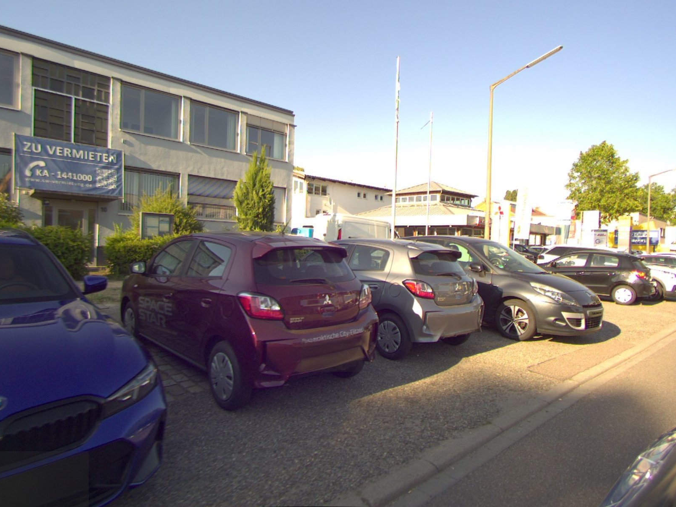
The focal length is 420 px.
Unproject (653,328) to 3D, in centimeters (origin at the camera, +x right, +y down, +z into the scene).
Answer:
(620, 142, 865)

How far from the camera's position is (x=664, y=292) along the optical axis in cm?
1392

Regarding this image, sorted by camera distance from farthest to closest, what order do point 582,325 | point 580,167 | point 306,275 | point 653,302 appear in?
point 580,167, point 653,302, point 582,325, point 306,275

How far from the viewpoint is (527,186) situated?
29679 millimetres

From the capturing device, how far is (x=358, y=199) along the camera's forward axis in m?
49.7

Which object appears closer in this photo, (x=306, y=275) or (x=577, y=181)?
(x=306, y=275)

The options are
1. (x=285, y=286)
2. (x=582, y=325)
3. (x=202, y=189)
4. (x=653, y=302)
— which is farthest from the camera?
(x=202, y=189)

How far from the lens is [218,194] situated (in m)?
18.8

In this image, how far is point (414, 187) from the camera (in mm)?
43188

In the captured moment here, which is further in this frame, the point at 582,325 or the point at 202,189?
the point at 202,189

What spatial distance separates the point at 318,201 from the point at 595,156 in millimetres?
35600

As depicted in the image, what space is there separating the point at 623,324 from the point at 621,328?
19.9 inches

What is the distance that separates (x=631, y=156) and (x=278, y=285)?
6350 cm

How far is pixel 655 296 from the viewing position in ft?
46.1

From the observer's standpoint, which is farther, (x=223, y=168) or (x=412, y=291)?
(x=223, y=168)

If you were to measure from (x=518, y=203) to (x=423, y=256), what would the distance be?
90.2 feet

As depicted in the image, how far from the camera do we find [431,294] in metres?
5.33

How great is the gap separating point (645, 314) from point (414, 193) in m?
33.5

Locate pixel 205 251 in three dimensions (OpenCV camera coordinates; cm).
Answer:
(-137, -2, 425)

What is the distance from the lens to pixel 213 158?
60.6 ft

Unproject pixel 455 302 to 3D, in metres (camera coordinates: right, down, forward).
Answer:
(1.50, 0.61, 5.49)

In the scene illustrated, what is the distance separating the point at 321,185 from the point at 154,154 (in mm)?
29845

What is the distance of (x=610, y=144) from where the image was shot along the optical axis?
54378 millimetres
